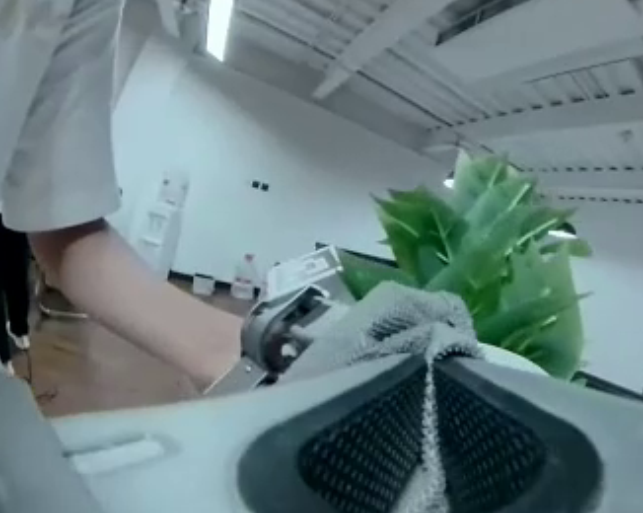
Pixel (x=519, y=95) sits 2.34 m from the camera.
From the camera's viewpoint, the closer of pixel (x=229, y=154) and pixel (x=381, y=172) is pixel (x=229, y=154).
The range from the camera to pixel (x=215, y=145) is 3.73 m.
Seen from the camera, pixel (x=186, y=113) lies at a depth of 3.53 m.
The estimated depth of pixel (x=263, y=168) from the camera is 3.95 m.
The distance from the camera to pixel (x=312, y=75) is 3.69 m.
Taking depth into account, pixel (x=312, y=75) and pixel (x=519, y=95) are 2.70 m apart.
